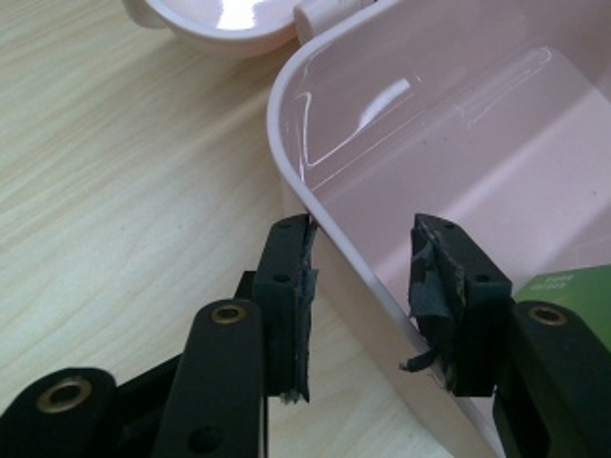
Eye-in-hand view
The camera is separated from the surface at (380,432) by 20 centimetres.
Of the surface at (184,195) and the surface at (577,338), the camera is farther from the surface at (184,195).
distance from the surface at (577,338) to the surface at (254,201) is roughly 18 centimetres
The scene depth at the surface at (254,201) is 22 centimetres.
The surface at (590,41) is at a depth of 24 centimetres.
The distance between the lens and the surface at (589,23) is 23 centimetres.
The vector from the surface at (589,23) to the surface at (184,195) has a length of 25 centimetres.
